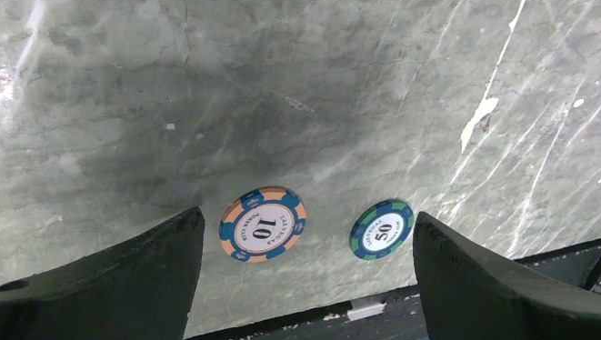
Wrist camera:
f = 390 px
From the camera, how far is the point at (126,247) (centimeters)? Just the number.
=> 10.4
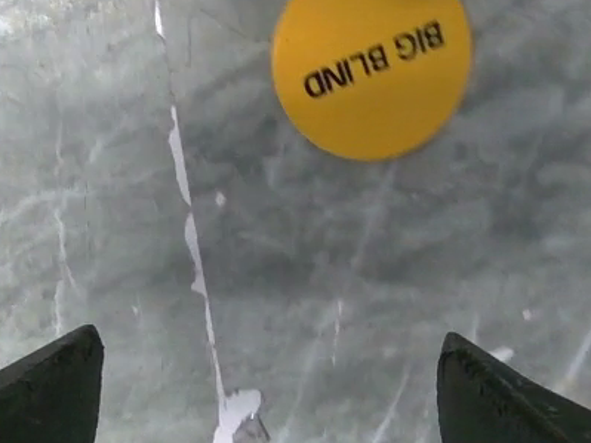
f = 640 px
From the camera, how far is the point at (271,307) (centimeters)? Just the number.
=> 17.7
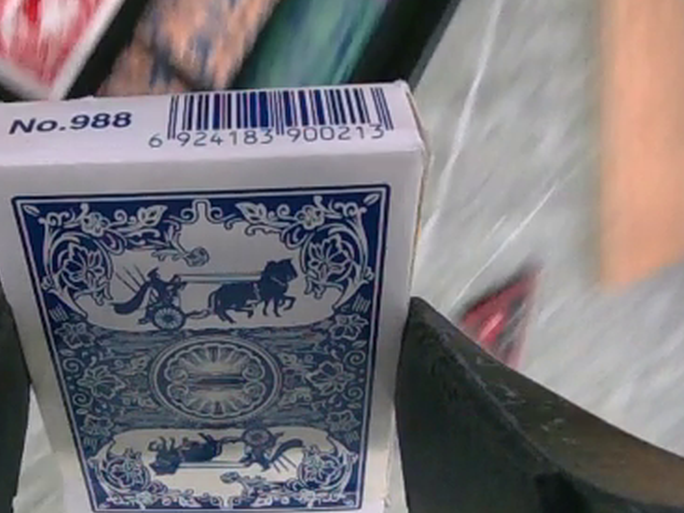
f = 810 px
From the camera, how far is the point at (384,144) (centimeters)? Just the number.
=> 11.4
